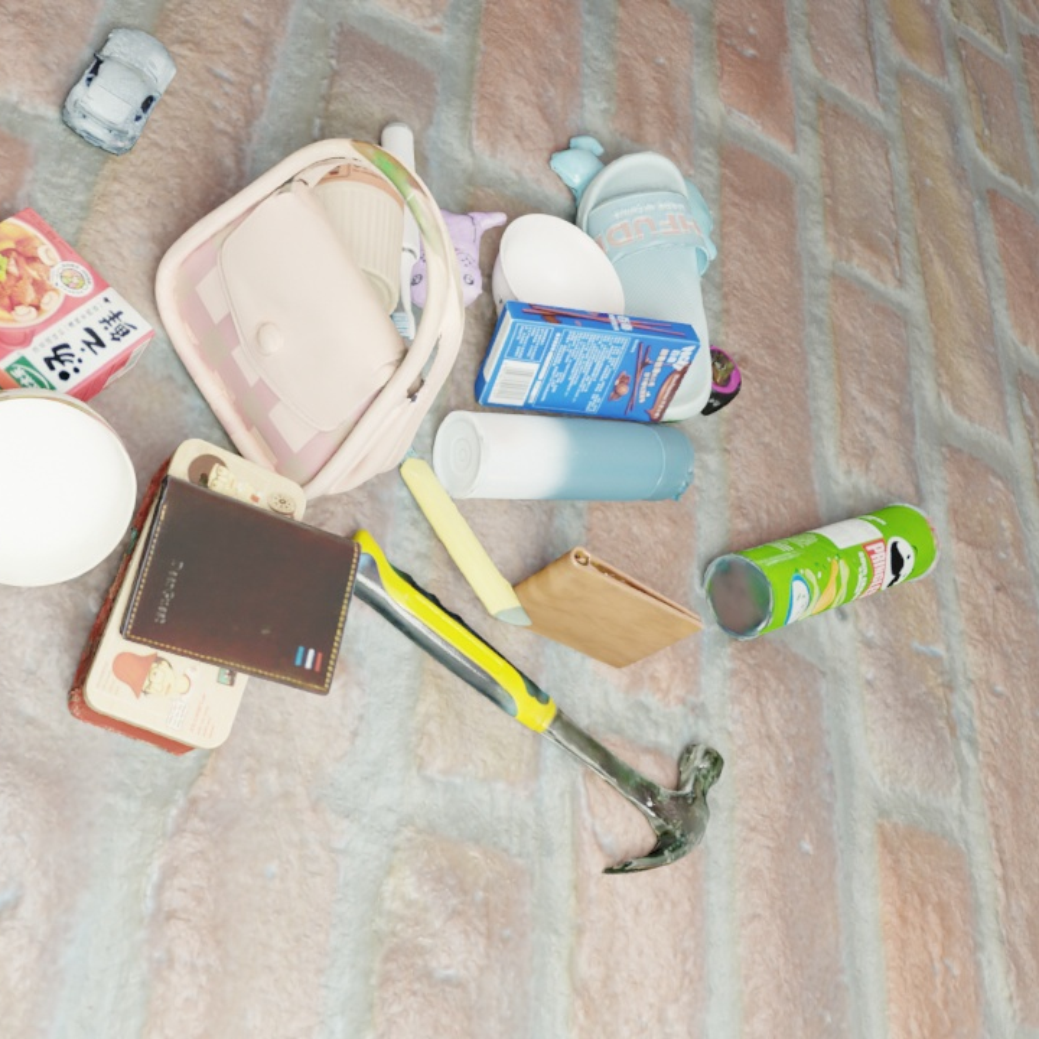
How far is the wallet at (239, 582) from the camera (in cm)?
74.5
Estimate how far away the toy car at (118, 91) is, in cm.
95.0
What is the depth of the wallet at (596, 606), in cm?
92.8
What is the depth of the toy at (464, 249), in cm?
104.1
